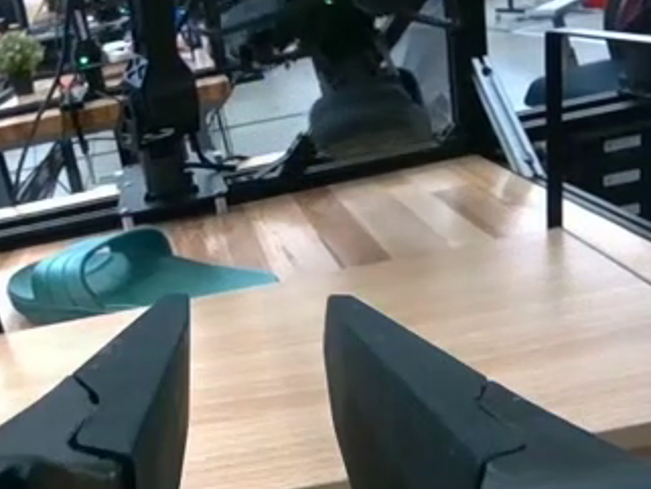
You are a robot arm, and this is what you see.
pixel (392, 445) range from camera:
0.082 m
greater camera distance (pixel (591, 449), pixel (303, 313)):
pixel (303, 313)
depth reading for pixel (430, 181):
0.760 m
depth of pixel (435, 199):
0.704 m
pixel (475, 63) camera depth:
0.773 m
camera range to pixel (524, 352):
0.362 m
